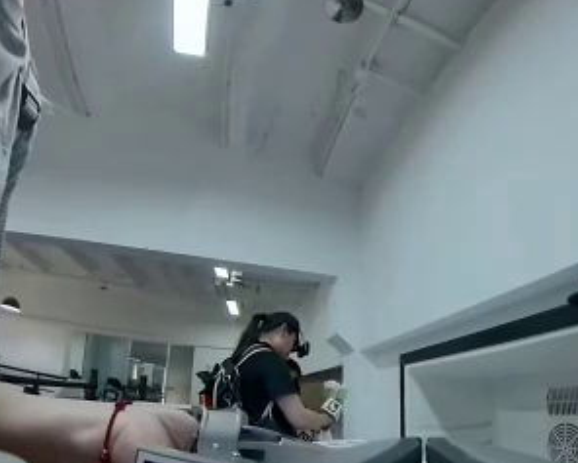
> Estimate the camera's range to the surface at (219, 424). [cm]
Approximately 20.4 cm
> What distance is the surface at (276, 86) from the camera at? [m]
Approximately 2.361 m
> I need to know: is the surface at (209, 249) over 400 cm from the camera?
No
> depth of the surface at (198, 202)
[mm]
Approximately 2632 mm
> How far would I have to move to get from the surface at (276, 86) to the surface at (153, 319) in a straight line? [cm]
Approximately 421.5 cm
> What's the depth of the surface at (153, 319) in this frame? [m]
Approximately 5.040 m
